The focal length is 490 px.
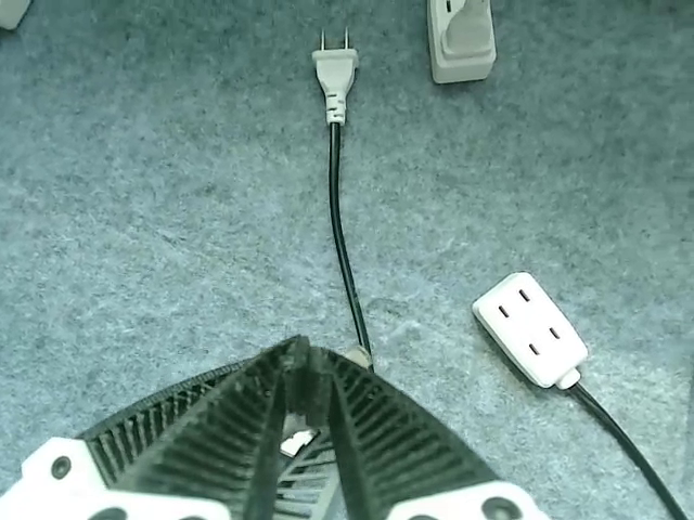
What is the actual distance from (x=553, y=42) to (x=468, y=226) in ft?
0.28

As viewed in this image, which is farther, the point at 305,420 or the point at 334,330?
the point at 334,330

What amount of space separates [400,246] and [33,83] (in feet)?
0.59

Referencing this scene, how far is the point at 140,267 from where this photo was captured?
0.22 meters

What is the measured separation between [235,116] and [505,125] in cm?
11.7

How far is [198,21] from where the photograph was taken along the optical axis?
215 millimetres

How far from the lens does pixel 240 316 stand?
0.22 m

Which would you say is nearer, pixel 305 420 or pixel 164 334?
pixel 305 420

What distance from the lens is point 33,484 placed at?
0.09m

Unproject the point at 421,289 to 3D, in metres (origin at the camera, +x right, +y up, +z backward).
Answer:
(0.027, -0.013, -0.212)

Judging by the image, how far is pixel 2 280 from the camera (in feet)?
0.73

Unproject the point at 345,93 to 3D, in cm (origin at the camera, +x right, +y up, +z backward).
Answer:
(-0.6, 7.1, -20.9)

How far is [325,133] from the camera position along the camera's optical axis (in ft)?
0.70

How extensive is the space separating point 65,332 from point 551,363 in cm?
21.0

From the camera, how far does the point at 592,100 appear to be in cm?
20.7

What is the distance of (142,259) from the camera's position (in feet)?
0.72
